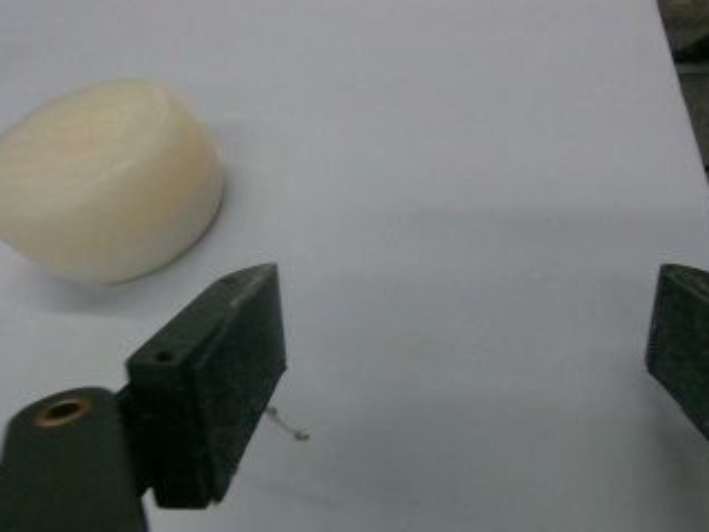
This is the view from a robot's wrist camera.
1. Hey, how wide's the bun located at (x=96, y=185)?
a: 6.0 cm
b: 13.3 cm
a
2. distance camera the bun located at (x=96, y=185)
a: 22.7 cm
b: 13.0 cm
b
